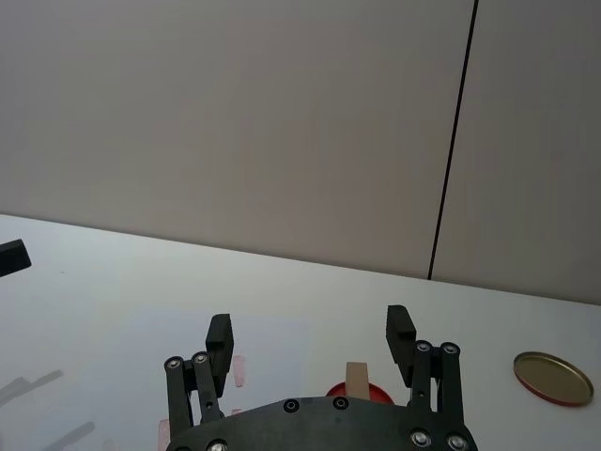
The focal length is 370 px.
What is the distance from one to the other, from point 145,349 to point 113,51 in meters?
0.47

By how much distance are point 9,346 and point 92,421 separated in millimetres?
161

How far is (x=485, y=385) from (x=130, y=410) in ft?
1.25

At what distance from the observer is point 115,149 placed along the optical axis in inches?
25.35

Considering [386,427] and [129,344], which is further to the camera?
[129,344]

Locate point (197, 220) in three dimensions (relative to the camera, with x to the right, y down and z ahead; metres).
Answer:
(-0.183, -0.009, 0.645)

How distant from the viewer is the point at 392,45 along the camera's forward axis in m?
0.50

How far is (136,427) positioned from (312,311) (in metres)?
0.24

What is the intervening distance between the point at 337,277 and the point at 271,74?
0.32 metres

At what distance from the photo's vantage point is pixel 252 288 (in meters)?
0.53

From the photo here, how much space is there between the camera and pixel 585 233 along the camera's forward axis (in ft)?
1.66

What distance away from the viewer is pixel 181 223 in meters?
0.65

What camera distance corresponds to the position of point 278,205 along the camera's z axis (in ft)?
1.97

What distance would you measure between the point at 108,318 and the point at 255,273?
8.05 inches

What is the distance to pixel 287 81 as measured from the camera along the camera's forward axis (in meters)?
0.54

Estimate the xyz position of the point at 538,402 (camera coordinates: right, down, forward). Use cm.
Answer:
(25.3, 19.0, 39.1)

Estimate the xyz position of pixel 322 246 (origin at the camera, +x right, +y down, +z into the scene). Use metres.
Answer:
(0.033, 0.034, 0.602)

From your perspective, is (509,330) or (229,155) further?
(229,155)

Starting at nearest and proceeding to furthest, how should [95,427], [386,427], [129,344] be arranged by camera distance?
[386,427]
[95,427]
[129,344]

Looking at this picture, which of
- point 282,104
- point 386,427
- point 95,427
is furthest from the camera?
point 282,104

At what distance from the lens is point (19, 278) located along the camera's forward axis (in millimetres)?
526

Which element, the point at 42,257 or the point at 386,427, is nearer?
the point at 386,427

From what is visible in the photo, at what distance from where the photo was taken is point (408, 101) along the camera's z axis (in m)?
0.51
